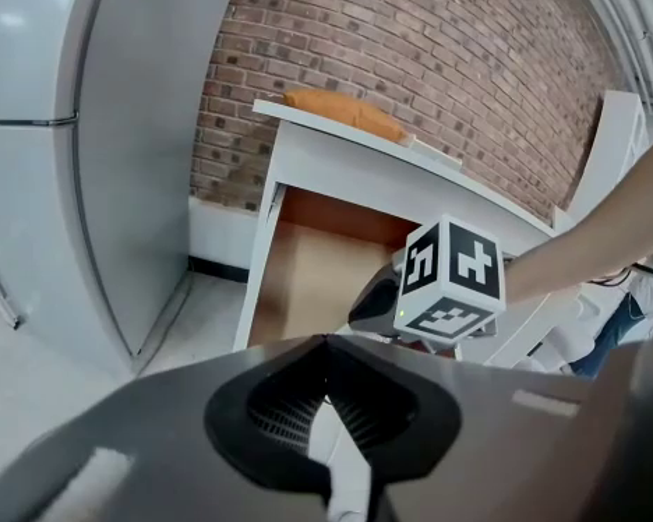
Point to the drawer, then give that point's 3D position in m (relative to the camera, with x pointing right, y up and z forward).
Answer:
(303, 270), at (-0.041, -0.016, 0.372)

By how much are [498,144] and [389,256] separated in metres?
0.920

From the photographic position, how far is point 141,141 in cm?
33.6

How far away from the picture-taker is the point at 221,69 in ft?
1.662

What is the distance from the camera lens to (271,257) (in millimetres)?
362

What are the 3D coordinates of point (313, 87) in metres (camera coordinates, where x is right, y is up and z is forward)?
(-0.047, 0.601, 0.585)

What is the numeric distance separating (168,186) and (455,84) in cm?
112.9

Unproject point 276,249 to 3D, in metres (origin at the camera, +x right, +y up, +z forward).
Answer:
(-0.089, 0.021, 0.373)

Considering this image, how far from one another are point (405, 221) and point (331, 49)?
2.174 ft

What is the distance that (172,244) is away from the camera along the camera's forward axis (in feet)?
2.247

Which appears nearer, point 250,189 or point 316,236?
point 316,236

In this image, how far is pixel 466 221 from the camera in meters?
0.314

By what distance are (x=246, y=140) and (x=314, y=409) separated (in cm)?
82.2

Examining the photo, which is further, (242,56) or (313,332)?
(242,56)

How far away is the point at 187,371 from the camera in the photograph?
0.068 metres

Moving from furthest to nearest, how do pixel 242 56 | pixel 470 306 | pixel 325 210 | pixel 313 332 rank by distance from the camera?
pixel 242 56 > pixel 325 210 > pixel 313 332 > pixel 470 306

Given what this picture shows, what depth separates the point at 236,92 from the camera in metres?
0.566

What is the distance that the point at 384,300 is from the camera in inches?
11.00

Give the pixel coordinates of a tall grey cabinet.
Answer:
(94, 90)
